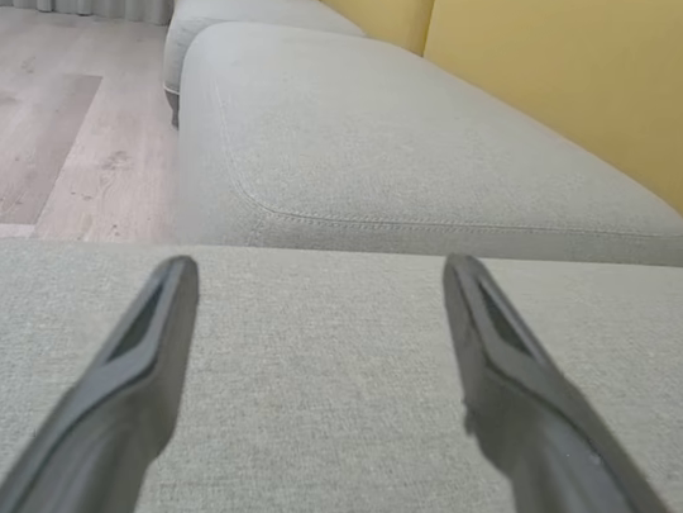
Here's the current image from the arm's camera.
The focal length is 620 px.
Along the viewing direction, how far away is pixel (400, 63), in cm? 120.9 cm
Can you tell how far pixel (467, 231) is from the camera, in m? 0.609 m
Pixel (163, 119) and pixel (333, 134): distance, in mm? 1310 mm
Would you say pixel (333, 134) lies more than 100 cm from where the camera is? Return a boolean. False
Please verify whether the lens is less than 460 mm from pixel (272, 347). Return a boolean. True
